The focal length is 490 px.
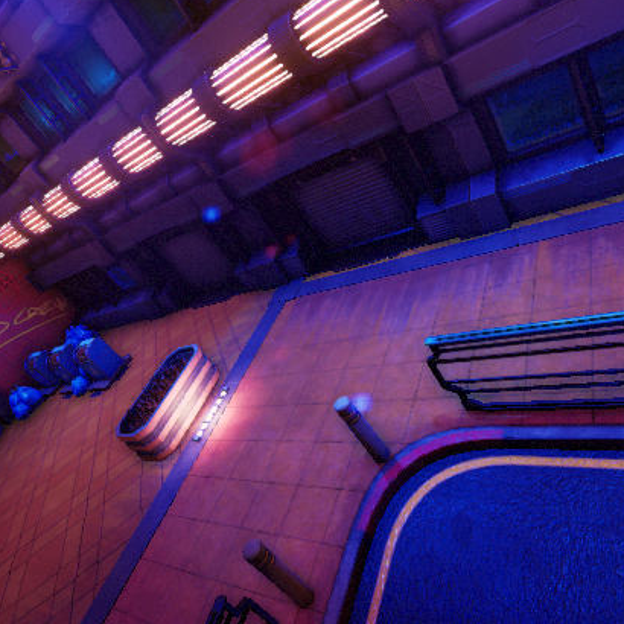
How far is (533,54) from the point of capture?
6776mm

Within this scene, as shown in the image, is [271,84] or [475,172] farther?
[475,172]

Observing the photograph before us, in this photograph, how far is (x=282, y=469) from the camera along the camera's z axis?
282 inches

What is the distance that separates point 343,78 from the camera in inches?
319

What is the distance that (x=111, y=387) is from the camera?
41.9 feet

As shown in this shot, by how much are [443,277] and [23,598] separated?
9.01m

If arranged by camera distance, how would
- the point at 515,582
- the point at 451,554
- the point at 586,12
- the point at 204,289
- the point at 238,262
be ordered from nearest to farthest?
1. the point at 515,582
2. the point at 451,554
3. the point at 586,12
4. the point at 238,262
5. the point at 204,289

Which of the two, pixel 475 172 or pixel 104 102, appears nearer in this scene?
pixel 475 172

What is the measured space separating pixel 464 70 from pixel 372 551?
6619 mm

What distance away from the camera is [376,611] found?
523 cm

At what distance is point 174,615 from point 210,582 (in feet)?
1.98

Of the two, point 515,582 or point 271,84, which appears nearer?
point 515,582

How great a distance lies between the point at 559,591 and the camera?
4572 millimetres

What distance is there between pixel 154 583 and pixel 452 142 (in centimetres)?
830

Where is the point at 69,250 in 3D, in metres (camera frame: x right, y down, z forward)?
(-7.66, -1.96, 14.69)

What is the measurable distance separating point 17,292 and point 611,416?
55.6 ft

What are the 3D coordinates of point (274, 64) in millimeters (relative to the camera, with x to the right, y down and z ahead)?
(-606, -3898, 7491)

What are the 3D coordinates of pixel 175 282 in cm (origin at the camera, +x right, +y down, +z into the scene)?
(-404, -89, 1402)

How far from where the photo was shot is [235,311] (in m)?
12.1

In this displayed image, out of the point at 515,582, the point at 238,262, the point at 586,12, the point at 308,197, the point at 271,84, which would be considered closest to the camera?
the point at 515,582

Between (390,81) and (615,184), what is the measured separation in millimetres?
3776

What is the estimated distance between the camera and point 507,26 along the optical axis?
22.2 ft

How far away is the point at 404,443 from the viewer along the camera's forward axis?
20.9 feet
